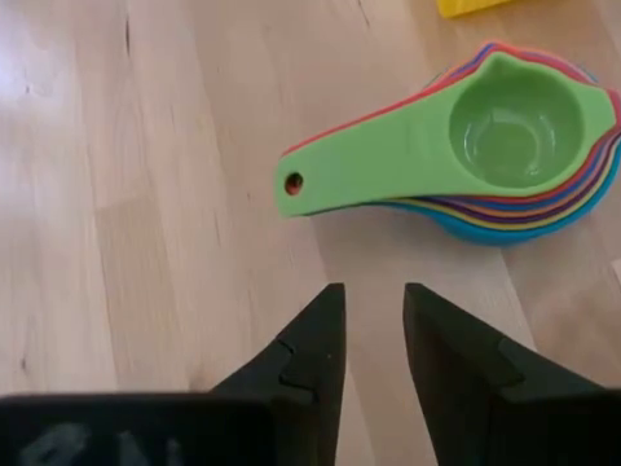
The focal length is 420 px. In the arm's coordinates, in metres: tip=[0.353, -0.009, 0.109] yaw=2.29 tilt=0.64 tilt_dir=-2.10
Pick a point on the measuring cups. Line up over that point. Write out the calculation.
Measuring cups: at (496, 136)
Where the gripper would land: (412, 322)
Gap right in the image ≈ 0.041 m
Gap up in the image ≈ 0.071 m
Image right, in the arm's axes = (cos(yaw), sin(yaw)) = (cos(2.29), sin(2.29)) = (-0.659, 0.752)
Image up, in the arm's axes = (-sin(yaw), cos(yaw)) = (-0.752, -0.659)
Move = gap right × image right + gap up × image up = 0.041 × (-0.659, 0.752) + 0.071 × (-0.752, -0.659) = (-0.080, -0.016) m
New position = tip + move = (0.353, -0.009) + (-0.080, -0.016) = (0.273, -0.025) m
Length of the move = √((-0.080)² + (-0.016)²) = 0.082 m
Already lined up (within 0.02 m)? 0.082 ≥ 0.02, so no
